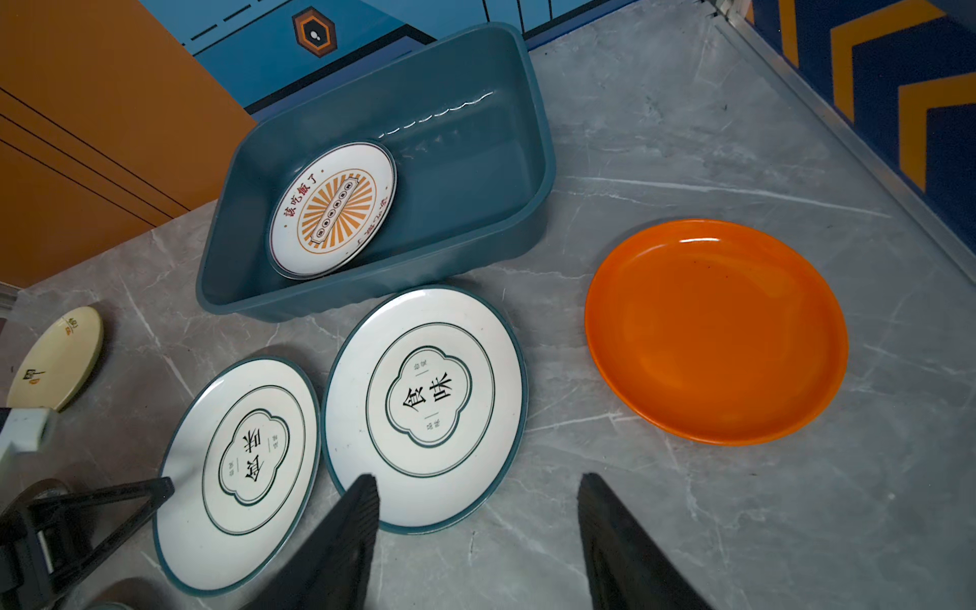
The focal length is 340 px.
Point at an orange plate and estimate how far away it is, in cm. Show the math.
Pixel: (716, 332)
Edges: (684, 437), (749, 227)
Span in the image = sqrt((749 - 684)^2 + (437 - 227)^2) = 220 px
Actual span ≈ 14.8 cm
Depth = focal length * actual span / span in the image = 340 * 14.8 / 220 = 22.9 cm
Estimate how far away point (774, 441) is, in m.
0.211
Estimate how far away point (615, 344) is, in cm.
25.1
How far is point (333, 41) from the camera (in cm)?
39.4
